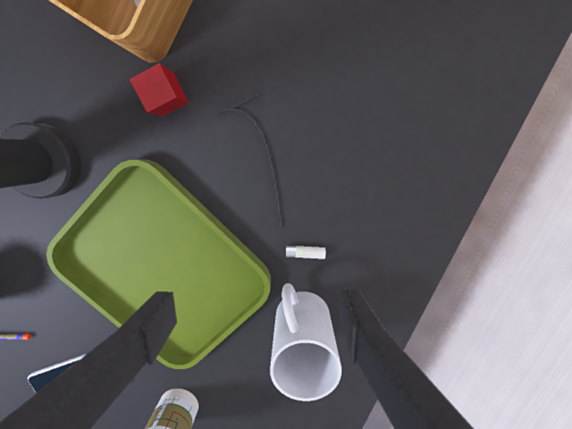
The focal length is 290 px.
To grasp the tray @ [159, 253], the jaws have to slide left.
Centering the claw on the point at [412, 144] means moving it 16 cm right and 4 cm up.
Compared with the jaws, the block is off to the left.
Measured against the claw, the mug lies right.
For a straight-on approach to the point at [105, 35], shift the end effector 16 cm left and 14 cm up.
